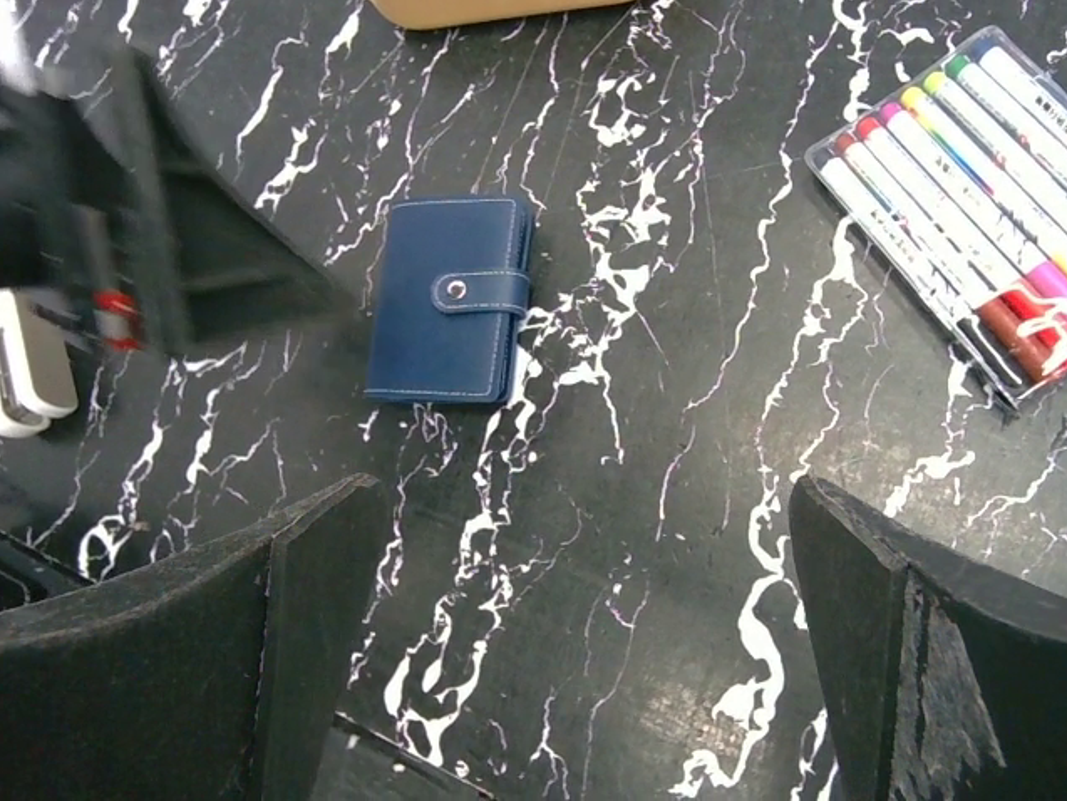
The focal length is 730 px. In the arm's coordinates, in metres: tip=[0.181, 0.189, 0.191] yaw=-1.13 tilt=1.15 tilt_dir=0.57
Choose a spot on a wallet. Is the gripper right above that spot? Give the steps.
Wallet: at (454, 282)
Going straight down, the gripper lands at: (710, 547)
Offset right in the picture ≈ -0.112 m
Offset up in the picture ≈ 0.125 m
Picture right, in the arm's axes = (cos(yaw), sin(yaw)) = (cos(-1.13), sin(-1.13)) = (0.427, -0.904)
Picture up, in the arm's axes = (-sin(yaw), cos(yaw)) = (0.904, 0.427)
Move = offset right * picture right + offset up * picture up = -0.112 * (0.427, -0.904) + 0.125 * (0.904, 0.427) = (0.065, 0.155) m
Target = tip + move = (0.181, 0.189) + (0.065, 0.155) = (0.246, 0.344) m
Length of the move = sqrt(0.065^2 + 0.155^2) = 0.168 m
Lined up (within 0.02 m)? 0.168 >= 0.02, so no
